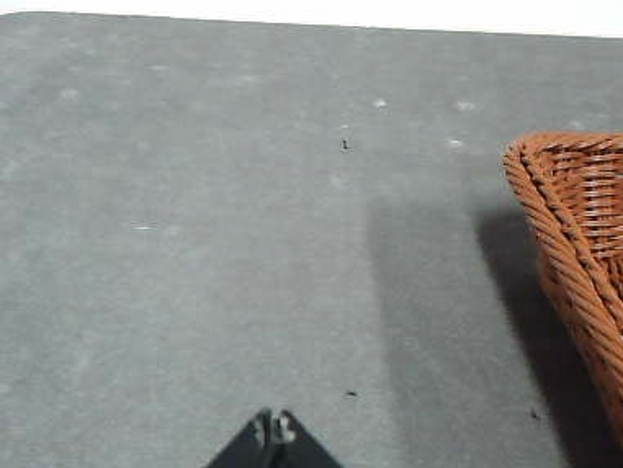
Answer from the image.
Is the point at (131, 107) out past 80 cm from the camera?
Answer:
No
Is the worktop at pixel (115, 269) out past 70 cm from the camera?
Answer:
No
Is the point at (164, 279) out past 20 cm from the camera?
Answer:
Yes
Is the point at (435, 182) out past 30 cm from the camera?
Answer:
Yes
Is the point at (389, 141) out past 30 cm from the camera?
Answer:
Yes
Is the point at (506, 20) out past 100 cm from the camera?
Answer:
No
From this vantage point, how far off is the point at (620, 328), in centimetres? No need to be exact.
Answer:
Roughly 25 cm
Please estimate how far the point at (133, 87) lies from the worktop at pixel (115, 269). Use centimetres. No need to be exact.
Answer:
Roughly 26 cm
